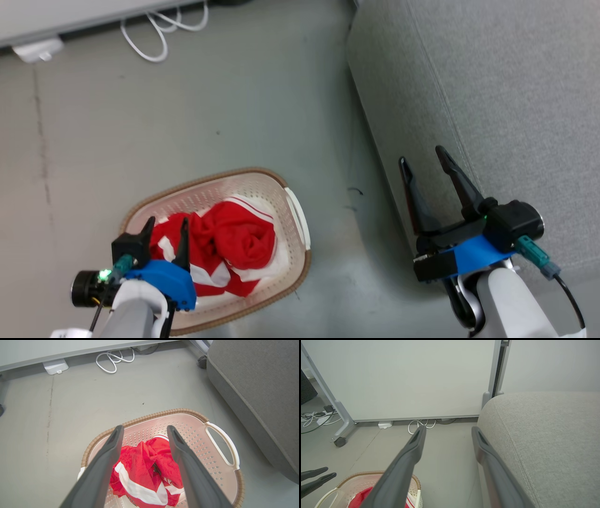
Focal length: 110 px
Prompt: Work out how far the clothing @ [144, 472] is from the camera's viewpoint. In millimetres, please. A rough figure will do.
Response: 204 mm

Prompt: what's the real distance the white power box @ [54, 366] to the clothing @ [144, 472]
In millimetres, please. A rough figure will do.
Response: 598 mm

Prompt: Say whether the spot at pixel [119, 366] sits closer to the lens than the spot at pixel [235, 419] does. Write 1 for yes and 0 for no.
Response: 0

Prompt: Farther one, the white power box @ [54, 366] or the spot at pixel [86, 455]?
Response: The white power box @ [54, 366]

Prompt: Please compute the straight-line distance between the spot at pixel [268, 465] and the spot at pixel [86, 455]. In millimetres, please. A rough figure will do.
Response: 566 mm

